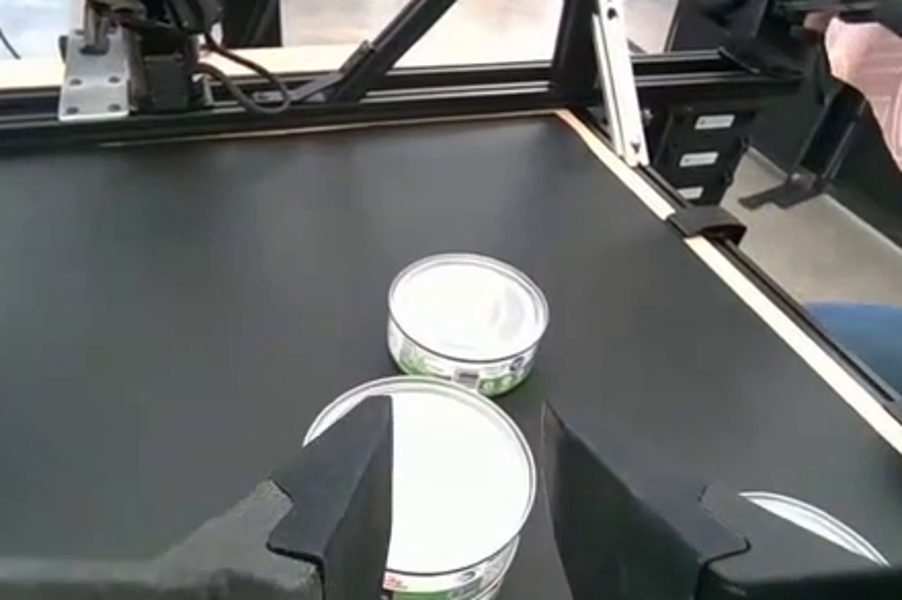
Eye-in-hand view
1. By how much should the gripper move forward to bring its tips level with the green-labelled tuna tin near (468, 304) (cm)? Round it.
about 24cm
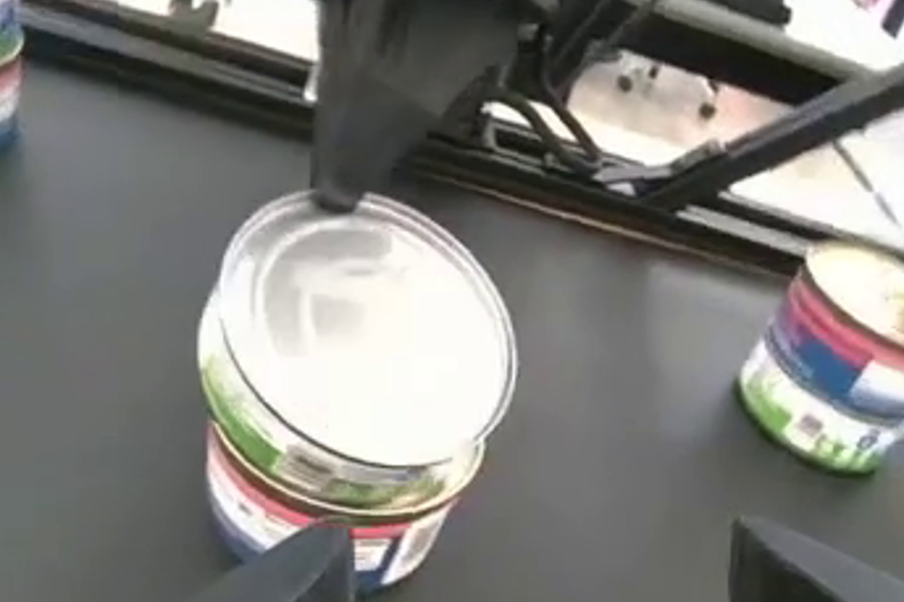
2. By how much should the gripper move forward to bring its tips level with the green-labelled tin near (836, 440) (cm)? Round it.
about 27cm
